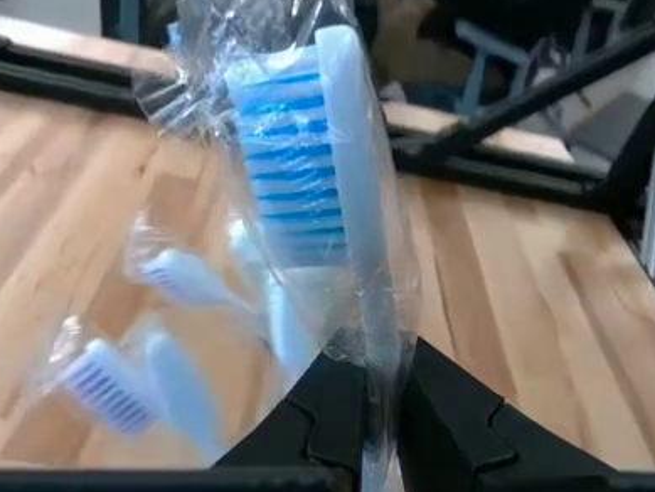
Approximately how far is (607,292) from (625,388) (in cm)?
11.9

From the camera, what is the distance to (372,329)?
8.9 centimetres

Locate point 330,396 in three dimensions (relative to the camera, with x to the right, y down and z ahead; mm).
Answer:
(0, 21, 75)

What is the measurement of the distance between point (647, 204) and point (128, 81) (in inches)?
22.03

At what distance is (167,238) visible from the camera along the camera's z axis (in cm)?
43.0

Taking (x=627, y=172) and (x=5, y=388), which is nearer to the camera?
(x=5, y=388)

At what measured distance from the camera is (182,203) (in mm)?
471

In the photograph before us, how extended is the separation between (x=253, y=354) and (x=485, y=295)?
0.211 meters

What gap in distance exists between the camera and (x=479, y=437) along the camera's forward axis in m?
0.064

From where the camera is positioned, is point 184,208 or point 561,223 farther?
point 561,223

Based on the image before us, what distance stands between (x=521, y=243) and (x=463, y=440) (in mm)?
503

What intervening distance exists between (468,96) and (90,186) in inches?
62.37

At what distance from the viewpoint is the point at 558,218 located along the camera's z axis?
0.592 meters

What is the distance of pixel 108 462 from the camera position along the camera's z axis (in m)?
0.280

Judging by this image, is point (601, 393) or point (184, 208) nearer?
point (601, 393)

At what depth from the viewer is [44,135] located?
505 mm

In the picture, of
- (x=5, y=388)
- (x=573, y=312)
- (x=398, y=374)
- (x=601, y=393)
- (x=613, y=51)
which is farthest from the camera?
(x=613, y=51)

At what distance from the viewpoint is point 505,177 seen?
0.604 metres

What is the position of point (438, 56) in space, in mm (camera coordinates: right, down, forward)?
(398, -678, 1986)

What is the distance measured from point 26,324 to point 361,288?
0.318m

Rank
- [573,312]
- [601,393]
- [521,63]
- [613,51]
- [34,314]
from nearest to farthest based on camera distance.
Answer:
[34,314] < [601,393] < [573,312] < [613,51] < [521,63]

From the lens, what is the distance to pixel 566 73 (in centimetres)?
53.6

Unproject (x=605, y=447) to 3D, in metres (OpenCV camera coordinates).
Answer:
(0.186, 0.134, 0.357)
